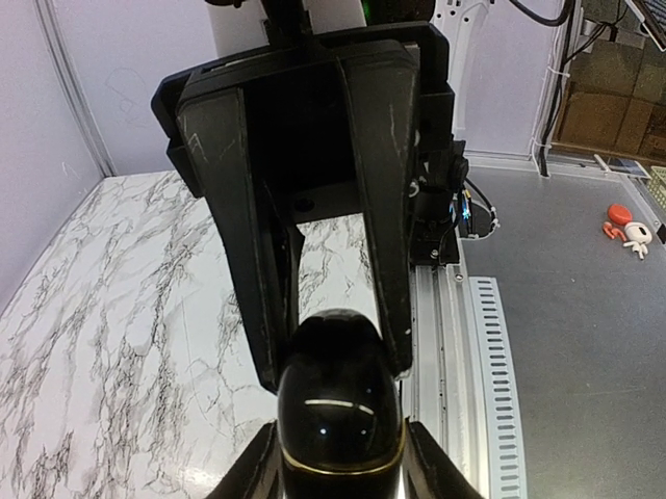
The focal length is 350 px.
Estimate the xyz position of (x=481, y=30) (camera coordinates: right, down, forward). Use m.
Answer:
(0.240, -0.383, 0.478)

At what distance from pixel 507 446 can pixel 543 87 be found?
0.599 m

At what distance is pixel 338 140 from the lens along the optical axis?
114 mm

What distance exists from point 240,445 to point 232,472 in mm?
292

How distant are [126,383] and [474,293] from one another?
0.451m

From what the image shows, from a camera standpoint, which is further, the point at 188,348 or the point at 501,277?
the point at 501,277

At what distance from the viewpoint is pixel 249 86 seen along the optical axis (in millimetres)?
89

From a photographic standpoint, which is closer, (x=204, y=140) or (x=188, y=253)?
(x=204, y=140)

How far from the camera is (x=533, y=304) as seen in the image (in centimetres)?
40.2

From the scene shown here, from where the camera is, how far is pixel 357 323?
0.249 feet

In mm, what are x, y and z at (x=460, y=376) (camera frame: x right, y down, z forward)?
(130, 129, 348)

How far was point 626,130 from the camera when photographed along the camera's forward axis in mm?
1950

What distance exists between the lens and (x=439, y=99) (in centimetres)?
10.8

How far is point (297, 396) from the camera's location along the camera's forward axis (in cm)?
6.1

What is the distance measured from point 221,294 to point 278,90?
0.396 metres

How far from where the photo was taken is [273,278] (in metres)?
0.081

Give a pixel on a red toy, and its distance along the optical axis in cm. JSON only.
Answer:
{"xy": [619, 213], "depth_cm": 48.0}

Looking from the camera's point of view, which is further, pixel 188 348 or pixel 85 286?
pixel 85 286
